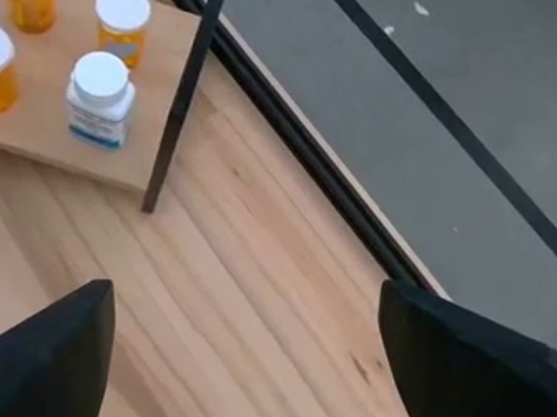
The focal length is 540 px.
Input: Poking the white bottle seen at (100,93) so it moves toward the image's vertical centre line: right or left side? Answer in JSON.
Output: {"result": "left"}
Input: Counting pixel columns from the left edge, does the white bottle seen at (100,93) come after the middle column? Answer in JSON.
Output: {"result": "no"}
